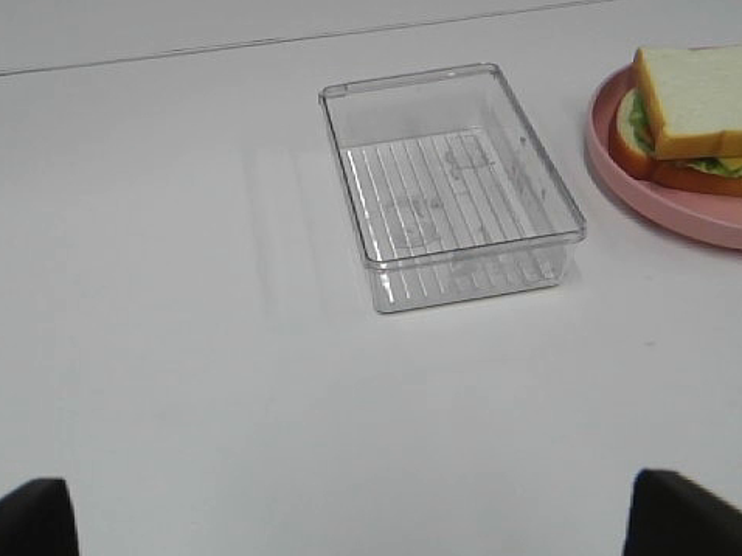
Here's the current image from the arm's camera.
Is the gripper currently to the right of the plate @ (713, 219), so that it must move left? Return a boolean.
False
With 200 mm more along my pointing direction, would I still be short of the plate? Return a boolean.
True
